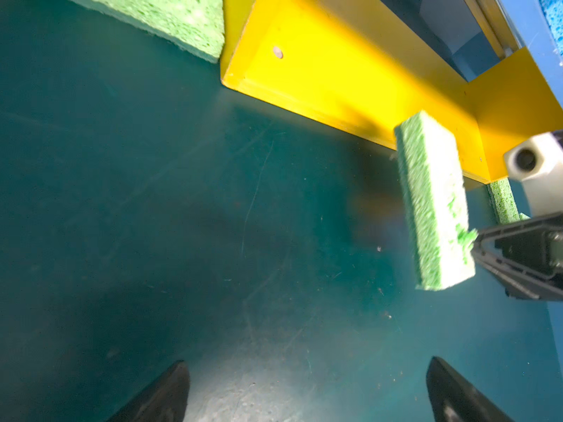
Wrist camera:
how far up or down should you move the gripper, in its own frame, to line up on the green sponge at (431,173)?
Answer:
Up: 4.5 centimeters
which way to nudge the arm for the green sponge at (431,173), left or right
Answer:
Right
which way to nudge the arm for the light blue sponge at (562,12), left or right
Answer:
Right
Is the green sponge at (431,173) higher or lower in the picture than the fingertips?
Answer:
Higher
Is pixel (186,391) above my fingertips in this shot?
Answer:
No
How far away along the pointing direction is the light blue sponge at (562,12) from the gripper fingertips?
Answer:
12.7 centimeters
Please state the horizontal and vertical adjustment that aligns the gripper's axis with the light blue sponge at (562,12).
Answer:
Right: 16.2 centimeters, up: 13.4 centimeters
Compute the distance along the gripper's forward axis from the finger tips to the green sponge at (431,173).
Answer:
10.1 centimeters
